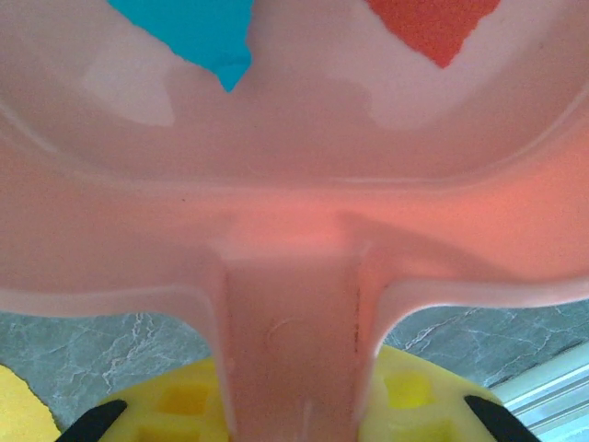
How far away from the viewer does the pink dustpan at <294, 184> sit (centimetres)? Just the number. 7.6
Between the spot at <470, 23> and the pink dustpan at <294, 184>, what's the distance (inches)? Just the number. 1.8
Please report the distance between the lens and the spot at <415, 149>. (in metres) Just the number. 0.076
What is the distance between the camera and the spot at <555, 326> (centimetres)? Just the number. 14.8
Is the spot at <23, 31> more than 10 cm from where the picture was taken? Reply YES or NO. NO
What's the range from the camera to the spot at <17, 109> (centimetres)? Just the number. 7.1
